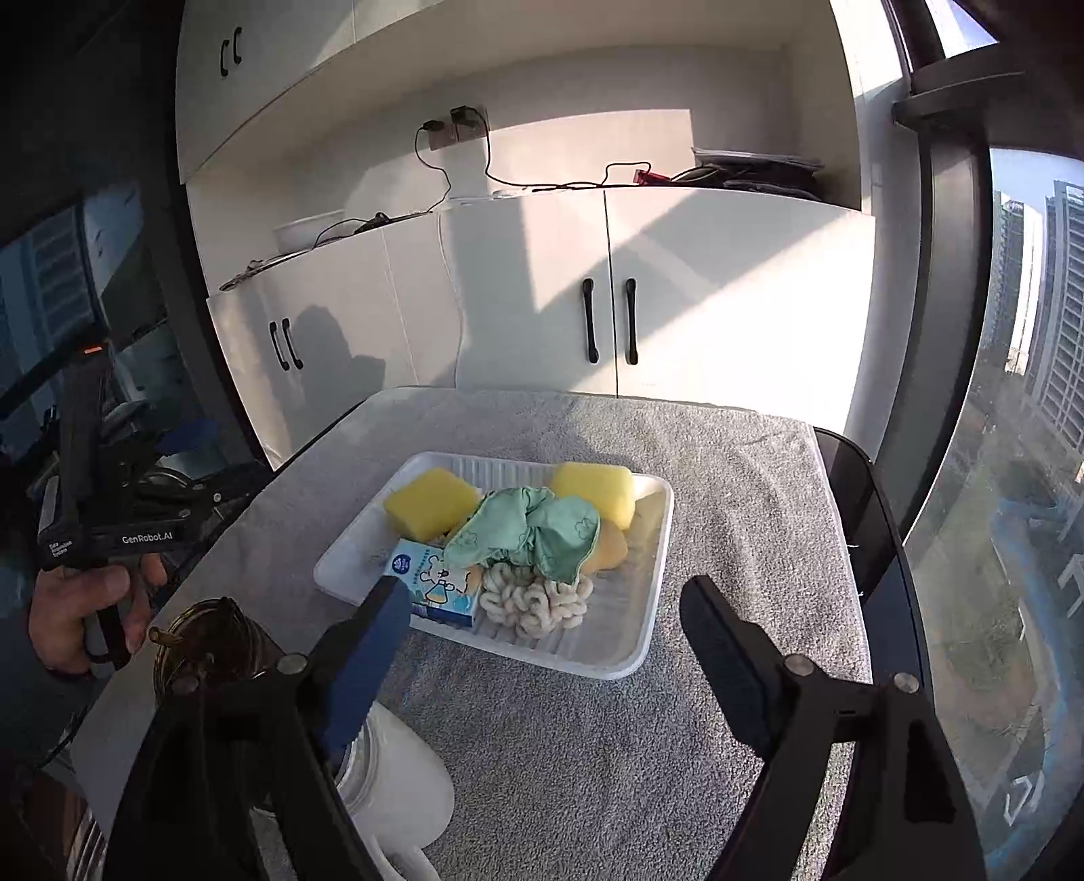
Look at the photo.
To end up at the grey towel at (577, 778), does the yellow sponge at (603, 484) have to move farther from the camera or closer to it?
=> closer
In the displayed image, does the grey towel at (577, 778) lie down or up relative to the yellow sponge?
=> down
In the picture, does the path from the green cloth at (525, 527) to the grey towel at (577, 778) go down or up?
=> down
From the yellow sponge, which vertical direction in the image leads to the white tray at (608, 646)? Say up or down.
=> down
